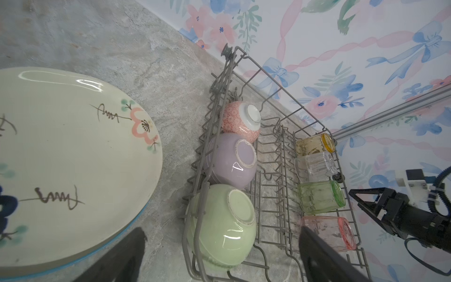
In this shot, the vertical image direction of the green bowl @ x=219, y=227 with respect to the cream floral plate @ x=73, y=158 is down.
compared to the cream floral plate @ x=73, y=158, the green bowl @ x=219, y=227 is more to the right in this shot.
